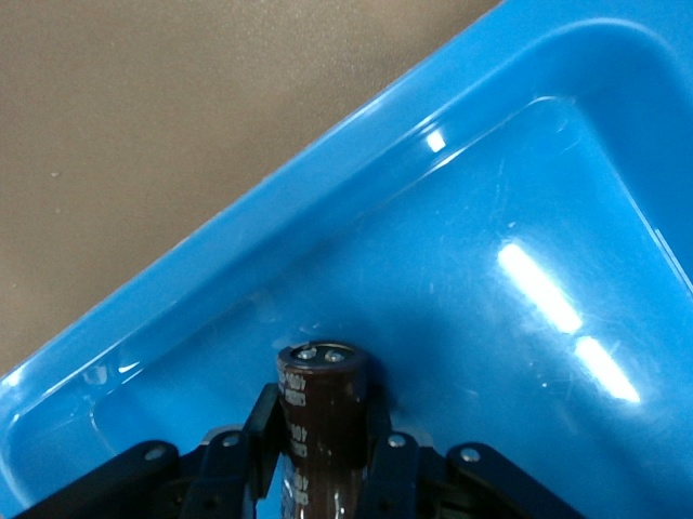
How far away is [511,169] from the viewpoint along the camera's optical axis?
0.133 meters

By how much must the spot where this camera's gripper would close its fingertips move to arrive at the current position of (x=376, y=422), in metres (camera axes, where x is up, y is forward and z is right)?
(0.013, -0.033, 0.019)

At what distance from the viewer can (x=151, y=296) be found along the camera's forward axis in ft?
0.385

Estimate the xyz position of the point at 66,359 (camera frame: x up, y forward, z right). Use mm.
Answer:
(-28, 123, -84)

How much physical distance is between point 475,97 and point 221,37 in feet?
0.289

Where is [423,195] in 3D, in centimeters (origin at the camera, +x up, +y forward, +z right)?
(2.3, 13.7, 2.4)

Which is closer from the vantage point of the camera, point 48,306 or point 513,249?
point 513,249

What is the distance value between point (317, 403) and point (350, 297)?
3.7cm

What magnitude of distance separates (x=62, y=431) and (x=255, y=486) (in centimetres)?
8.5

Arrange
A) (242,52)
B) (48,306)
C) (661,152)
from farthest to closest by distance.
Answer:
(48,306) > (242,52) > (661,152)

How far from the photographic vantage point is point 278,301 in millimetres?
148

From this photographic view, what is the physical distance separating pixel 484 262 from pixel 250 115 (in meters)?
0.093

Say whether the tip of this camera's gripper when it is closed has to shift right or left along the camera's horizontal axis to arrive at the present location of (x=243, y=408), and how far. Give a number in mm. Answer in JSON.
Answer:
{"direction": "left", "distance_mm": 30}

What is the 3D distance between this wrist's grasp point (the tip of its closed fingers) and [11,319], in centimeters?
13.2

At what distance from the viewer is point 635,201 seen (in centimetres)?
13.0

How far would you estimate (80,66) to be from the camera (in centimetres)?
14.6

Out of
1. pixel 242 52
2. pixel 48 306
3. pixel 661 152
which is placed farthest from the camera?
pixel 48 306

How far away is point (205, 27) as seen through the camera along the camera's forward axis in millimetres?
139

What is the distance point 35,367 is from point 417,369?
0.121m

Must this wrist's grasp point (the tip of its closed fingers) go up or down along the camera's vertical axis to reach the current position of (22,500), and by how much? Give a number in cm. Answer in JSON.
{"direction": "down", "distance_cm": 1.9}

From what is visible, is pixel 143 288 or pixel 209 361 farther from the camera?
pixel 209 361

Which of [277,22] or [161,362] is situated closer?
[277,22]

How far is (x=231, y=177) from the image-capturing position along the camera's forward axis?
14.7cm

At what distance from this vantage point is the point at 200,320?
0.484 feet

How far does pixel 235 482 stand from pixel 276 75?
0.397ft

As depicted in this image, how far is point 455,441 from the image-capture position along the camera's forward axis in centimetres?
15.1

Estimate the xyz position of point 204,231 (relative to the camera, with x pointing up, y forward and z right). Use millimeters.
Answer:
(9, 113, -39)
